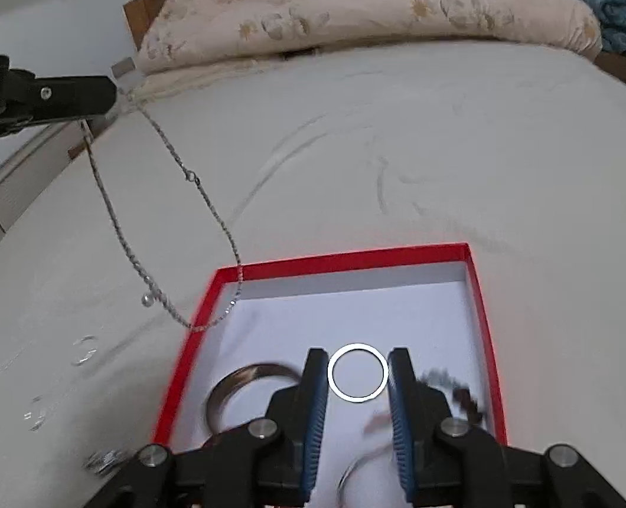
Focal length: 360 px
Calculate the distance from the spot at (425, 333) to the folded quilt near (364, 9). No need to be exact.
1023 millimeters
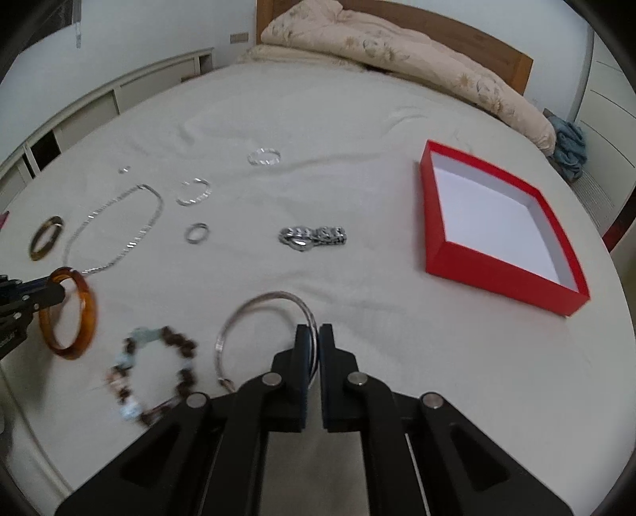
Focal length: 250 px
Calculate the distance from the spot at (115, 302) to the red box near (497, 278). No need to be exact.
295 millimeters
